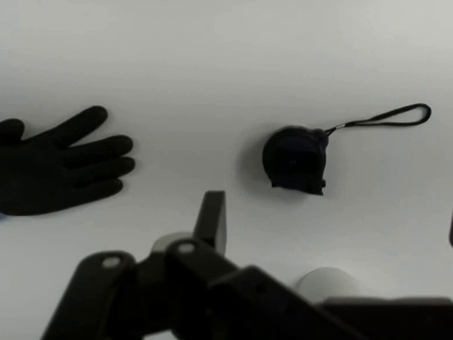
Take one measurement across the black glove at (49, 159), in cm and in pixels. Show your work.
True size ≈ 7.8 cm
Opposite edges: (45, 131), (57, 210)
Apparent size = sqrt((57 - 45)^2 + (210 - 131)^2) = 80 px
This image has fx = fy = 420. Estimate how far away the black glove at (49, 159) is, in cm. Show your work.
Depth = focal length * true size / apparent size = 420 * 7.8 / 80 = 41.0 cm
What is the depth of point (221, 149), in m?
0.42
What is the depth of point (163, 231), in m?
0.45
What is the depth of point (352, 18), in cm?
38.8
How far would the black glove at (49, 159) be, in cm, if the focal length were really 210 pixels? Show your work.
Depth = focal length * true size / apparent size = 210 * 7.8 / 80 = 20.5 cm
